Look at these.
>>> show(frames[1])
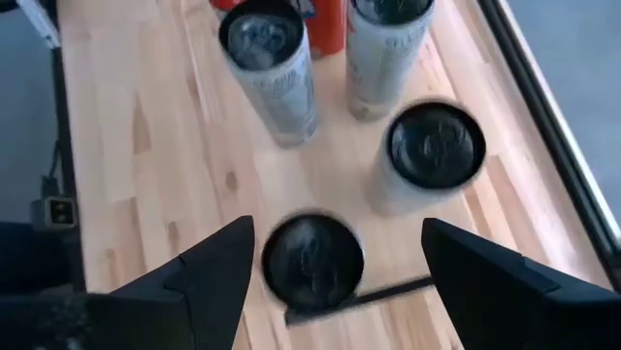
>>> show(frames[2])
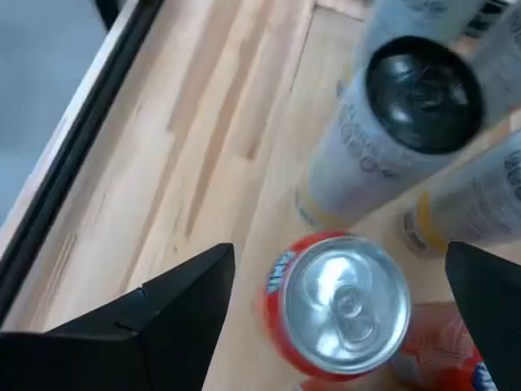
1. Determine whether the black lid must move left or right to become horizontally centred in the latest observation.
left
